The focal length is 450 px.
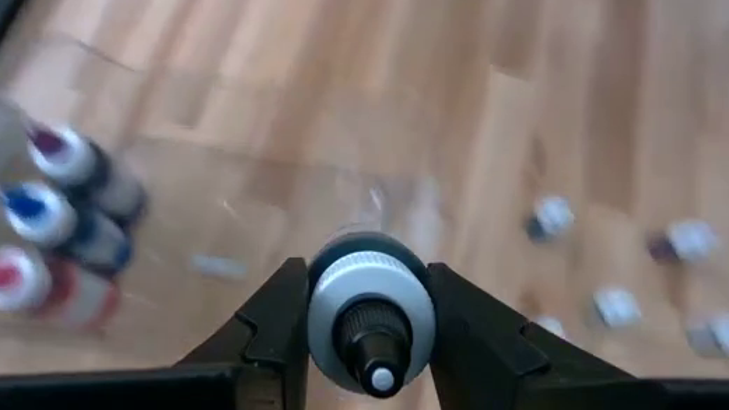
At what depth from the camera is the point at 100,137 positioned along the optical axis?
1.157ft

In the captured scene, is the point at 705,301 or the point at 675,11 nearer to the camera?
the point at 705,301

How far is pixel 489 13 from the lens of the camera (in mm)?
421

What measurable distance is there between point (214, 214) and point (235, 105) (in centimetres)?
9.6

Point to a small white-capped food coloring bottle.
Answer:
(551,326)

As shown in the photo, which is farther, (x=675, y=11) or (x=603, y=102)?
(x=675, y=11)

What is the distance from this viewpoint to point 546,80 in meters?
0.403

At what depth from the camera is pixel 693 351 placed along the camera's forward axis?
0.338 m

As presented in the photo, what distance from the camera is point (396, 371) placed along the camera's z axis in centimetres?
7.4

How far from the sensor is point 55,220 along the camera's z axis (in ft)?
0.766

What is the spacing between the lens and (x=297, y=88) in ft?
1.251

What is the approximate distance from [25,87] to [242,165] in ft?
0.651

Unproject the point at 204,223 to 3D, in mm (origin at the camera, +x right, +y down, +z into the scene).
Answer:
(-122, 14, 338)

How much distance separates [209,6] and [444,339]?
0.406 metres

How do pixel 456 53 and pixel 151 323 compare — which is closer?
pixel 151 323

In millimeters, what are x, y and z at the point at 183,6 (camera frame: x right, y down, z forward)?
(-163, -179, 398)

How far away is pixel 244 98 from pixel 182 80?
0.056m

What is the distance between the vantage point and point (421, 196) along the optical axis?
14.18 inches
